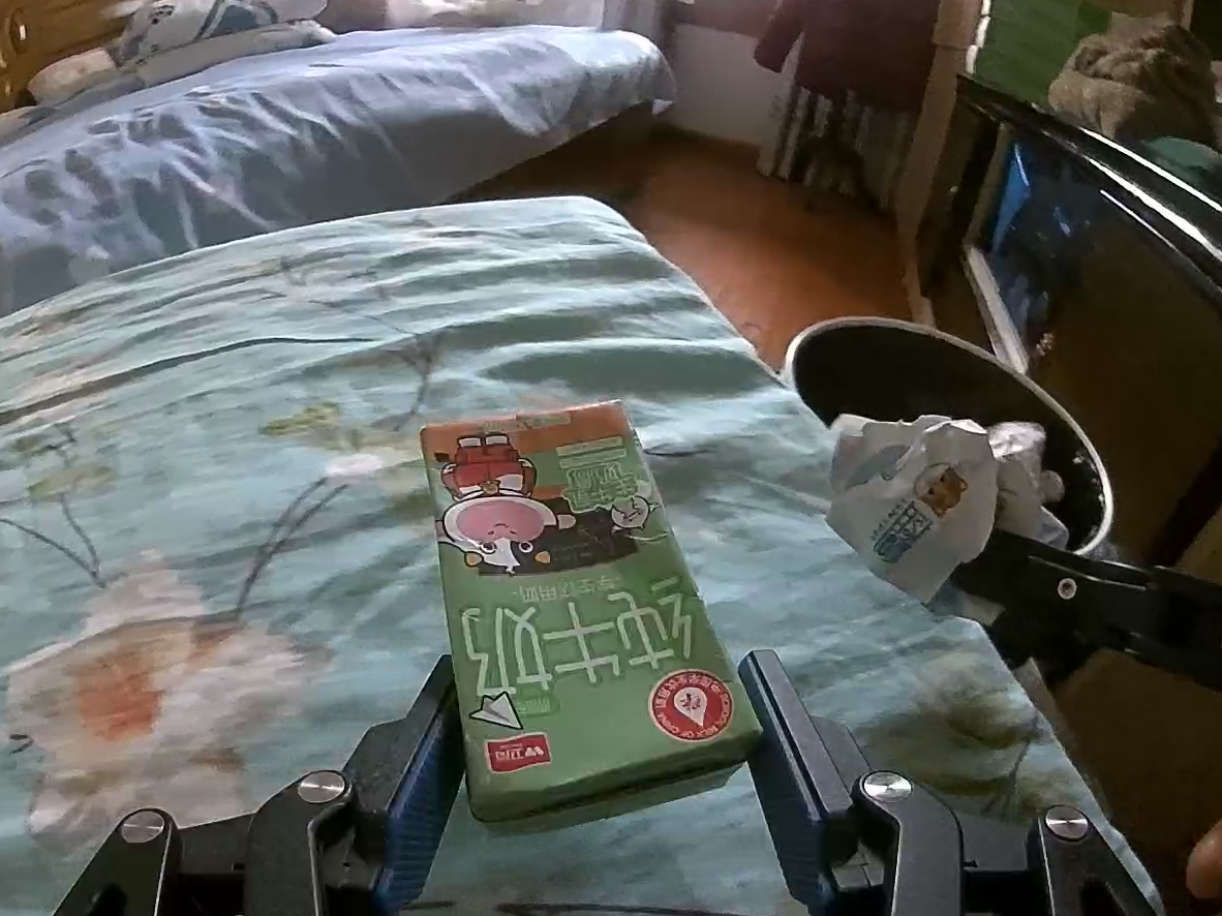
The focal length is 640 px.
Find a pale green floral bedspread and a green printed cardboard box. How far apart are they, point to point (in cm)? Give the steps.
Pale green floral bedspread: pixel (118, 550), depth ≈ 17.4 cm
Green printed cardboard box: pixel (594, 681), depth ≈ 10.3 cm
Gap in the image plane ≈ 16.6 cm
Depth gap = 17.4 - 10.3 = 7.1 cm
Distance = sqrt(gap in the image plane^2 + depth gap^2) = sqrt(16.6^2 + 7.1^2) = 18.1 cm
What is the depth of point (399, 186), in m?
0.712
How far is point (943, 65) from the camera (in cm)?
138.1
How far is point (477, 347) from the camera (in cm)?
26.4
